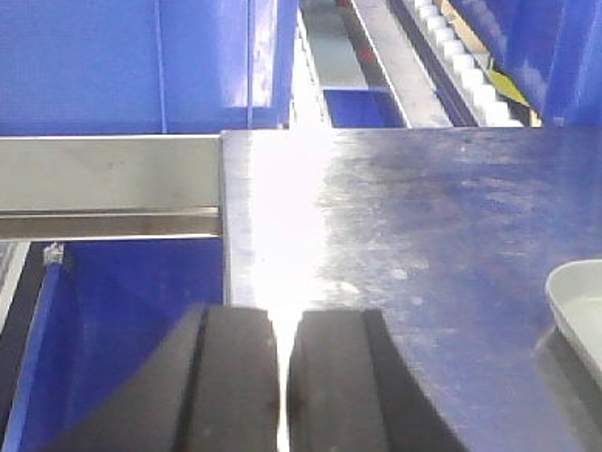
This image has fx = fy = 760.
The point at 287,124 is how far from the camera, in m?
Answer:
roughly 0.613 meters
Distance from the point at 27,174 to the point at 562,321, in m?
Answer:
roughly 0.407 meters
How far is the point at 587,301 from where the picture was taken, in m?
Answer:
roughly 0.395 meters
